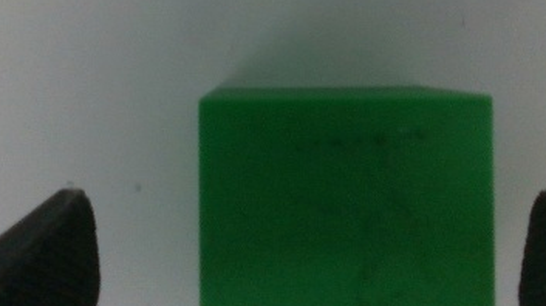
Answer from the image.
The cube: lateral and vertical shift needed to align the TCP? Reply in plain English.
0.6 centimetres right and 0.6 centimetres up, then it's aligned.

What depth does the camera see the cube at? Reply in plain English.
Roughly 11.8 centimetres from the viewpoint.

